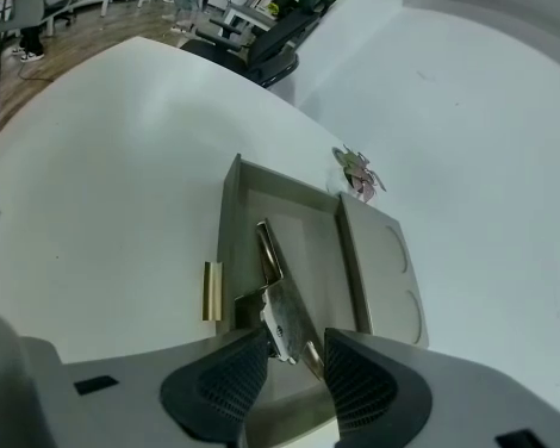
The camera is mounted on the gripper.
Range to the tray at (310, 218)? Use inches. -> approx. 9.3 in
